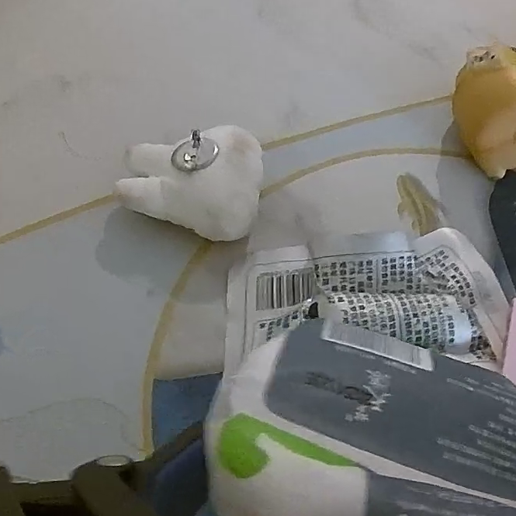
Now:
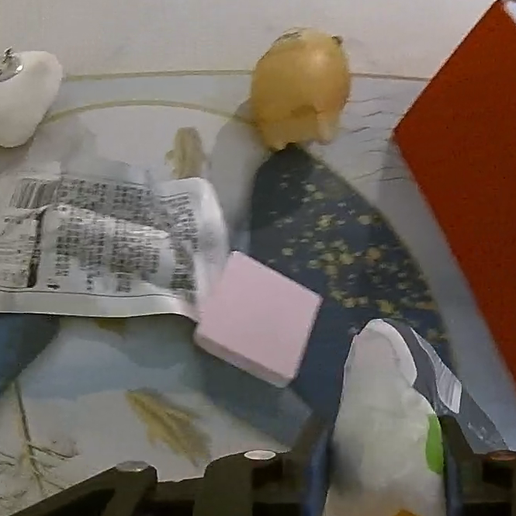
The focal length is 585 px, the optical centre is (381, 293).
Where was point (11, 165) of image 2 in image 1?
[237, 261]
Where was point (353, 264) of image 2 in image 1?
out of view
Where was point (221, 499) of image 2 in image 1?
on the gripper
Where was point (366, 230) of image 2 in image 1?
out of view
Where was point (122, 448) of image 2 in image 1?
out of view
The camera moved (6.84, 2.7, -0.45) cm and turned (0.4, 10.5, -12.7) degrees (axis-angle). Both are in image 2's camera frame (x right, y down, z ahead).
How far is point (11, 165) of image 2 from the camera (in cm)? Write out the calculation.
Same point in image 1: (237, 261)
Lens distortion: too large to triangulate
Estimated depth ≈ 20.7 cm
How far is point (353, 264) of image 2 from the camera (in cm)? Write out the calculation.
Same point in image 1: out of view, so can't triangulate
Estimated depth ≈ 27.6 cm
